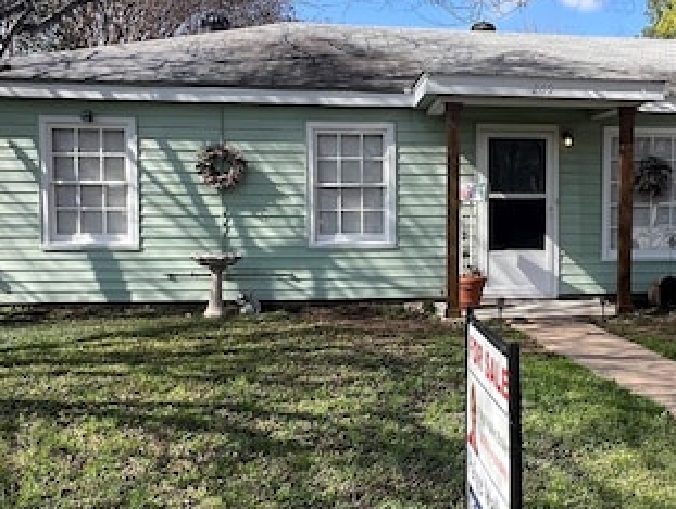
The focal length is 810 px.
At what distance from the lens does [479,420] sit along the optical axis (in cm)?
220

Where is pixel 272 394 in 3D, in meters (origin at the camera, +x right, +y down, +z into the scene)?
(-0.38, 0.85, 4.99)

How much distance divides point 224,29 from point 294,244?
516cm

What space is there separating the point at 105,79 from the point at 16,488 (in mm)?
6395

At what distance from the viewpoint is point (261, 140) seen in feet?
31.5

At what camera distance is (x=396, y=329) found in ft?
25.6

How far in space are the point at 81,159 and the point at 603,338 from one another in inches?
240

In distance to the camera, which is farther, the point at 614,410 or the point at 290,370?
the point at 290,370

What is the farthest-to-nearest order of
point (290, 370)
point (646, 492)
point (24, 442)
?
point (290, 370)
point (24, 442)
point (646, 492)

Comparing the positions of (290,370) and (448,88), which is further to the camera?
(448,88)

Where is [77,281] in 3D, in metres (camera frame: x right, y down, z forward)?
(-2.88, 0.31, 9.71)

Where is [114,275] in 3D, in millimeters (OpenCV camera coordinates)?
(-2489, 241, 9705)

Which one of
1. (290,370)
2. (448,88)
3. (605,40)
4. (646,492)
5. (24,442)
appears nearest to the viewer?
(646,492)

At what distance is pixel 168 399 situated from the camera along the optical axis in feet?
16.2

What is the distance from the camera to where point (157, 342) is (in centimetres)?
685

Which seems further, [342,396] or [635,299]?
[635,299]

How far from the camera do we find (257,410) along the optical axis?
469 cm

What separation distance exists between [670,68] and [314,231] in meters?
5.58

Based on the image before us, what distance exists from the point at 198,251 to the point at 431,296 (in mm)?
2772

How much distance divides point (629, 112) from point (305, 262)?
4119mm

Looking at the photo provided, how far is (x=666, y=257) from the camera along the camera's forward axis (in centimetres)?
971

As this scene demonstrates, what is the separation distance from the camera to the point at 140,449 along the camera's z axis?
415 cm

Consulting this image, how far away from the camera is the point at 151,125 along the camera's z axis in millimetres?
9591
